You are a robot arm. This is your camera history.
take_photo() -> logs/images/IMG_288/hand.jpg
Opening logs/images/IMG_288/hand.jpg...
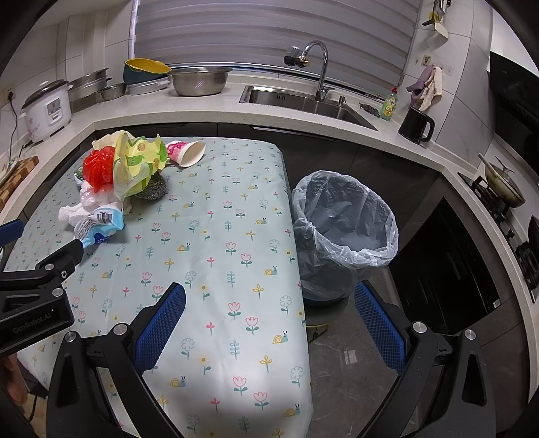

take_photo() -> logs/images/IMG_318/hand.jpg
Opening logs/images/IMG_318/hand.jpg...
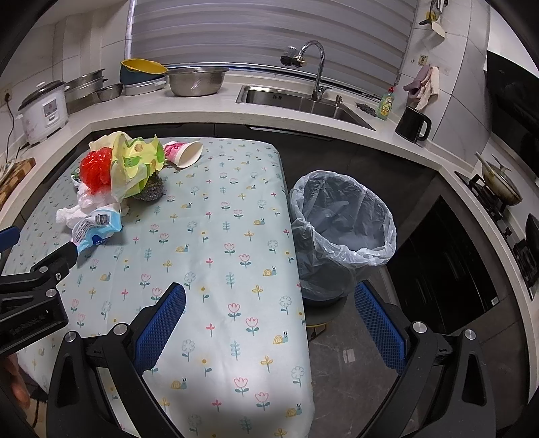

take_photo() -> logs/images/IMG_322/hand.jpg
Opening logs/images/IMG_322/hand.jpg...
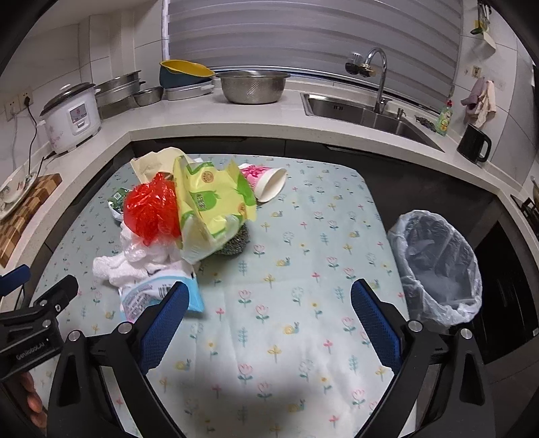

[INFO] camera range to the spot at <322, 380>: 18.3 cm
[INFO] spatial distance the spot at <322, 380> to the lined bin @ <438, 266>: 44.6 cm
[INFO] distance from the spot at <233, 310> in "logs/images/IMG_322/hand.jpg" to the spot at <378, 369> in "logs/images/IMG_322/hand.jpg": 19.9 cm
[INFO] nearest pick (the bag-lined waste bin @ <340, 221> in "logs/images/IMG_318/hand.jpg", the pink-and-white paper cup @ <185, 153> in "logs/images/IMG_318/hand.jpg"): the pink-and-white paper cup
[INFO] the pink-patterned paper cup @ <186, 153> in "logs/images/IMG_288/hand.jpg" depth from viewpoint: 42.5 cm
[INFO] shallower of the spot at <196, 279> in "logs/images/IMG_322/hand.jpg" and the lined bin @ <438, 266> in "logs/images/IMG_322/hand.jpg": the spot at <196, 279> in "logs/images/IMG_322/hand.jpg"
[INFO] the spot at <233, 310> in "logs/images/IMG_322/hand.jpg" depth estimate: 24.2 cm
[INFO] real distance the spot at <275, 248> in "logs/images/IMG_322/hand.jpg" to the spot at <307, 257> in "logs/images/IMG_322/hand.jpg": 5.0 cm
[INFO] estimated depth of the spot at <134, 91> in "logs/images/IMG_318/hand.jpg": 69.9 cm
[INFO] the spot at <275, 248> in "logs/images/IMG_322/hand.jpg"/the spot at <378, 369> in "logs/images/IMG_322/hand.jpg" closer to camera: the spot at <378, 369> in "logs/images/IMG_322/hand.jpg"
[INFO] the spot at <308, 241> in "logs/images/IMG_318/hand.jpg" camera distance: 37.8 cm
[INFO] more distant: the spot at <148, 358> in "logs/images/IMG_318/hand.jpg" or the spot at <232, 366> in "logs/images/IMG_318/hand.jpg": the spot at <232, 366> in "logs/images/IMG_318/hand.jpg"
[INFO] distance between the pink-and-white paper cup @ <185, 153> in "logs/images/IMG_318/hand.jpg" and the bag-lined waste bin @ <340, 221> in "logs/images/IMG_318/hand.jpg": 44.8 cm
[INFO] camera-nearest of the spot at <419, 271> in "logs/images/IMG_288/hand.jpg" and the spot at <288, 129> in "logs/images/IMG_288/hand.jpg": the spot at <288, 129> in "logs/images/IMG_288/hand.jpg"
